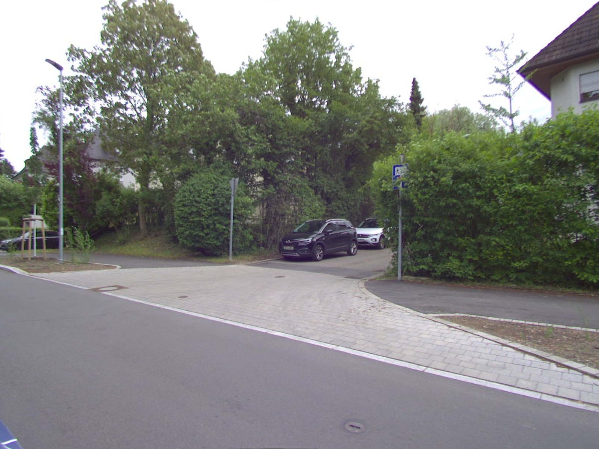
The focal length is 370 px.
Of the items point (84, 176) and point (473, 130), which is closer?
point (473, 130)

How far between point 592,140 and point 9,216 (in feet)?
137

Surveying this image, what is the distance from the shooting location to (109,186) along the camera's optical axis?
2305cm

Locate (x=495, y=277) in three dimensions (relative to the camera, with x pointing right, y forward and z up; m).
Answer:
(4.46, 8.85, -1.17)

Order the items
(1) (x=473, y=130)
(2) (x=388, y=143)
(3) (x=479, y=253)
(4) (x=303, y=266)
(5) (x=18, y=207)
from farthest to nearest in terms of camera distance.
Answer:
(5) (x=18, y=207), (2) (x=388, y=143), (4) (x=303, y=266), (1) (x=473, y=130), (3) (x=479, y=253)

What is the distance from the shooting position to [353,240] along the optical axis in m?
16.6

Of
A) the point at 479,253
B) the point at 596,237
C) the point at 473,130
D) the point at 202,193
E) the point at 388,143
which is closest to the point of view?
the point at 596,237

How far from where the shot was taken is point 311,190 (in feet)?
58.8

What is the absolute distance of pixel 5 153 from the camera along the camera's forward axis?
5017 cm

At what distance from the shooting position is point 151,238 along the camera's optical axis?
2048 centimetres

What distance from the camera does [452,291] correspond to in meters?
8.11

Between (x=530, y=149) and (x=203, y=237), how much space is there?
11105 mm

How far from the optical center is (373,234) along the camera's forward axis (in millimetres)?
18877

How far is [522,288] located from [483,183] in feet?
7.91

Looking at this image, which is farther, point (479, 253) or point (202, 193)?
point (202, 193)

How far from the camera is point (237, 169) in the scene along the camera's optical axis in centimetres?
1602

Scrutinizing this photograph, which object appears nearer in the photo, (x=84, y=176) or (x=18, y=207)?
(x=84, y=176)

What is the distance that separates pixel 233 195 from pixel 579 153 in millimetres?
10188

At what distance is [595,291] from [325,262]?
27.4 ft

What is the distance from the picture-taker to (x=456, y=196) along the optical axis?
8.91 m

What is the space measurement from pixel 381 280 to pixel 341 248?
5730 mm

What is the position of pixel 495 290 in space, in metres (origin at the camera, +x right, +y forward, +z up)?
(4.07, 8.09, -1.35)

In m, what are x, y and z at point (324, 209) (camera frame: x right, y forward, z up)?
(1.18, 18.45, 0.72)
